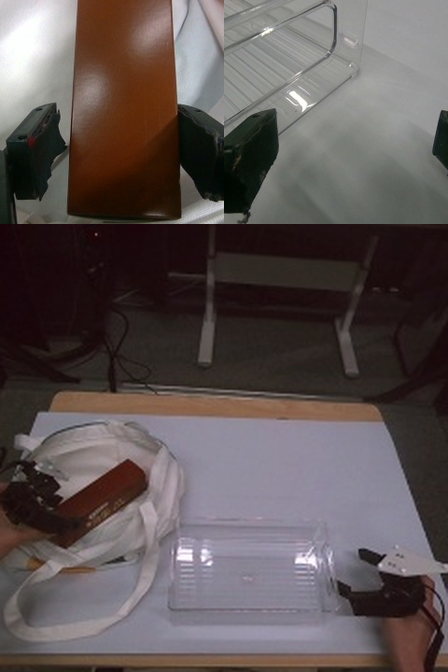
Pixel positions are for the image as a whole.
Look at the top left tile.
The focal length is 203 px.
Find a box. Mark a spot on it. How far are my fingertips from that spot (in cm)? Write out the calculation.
Where the fingertips would meet: pixel (114, 125), depth ≈ 11.4 cm
Box: pixel (125, 107), depth ≈ 8.3 cm
Ahead = object depth − fingertip depth = 8.3 − 11.4 = -3.1 cm
Right of the fingertips ≈ 0.2 cm
Down from the fingertips ≈ -0.9 cm
Total distance = √(ahead² + right² + down²) = √((-3.1)² + 0.2² + (-0.9)²) = 3.2 cm
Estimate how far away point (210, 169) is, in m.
0.07
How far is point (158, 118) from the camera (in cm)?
8.2
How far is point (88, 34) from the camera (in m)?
0.10
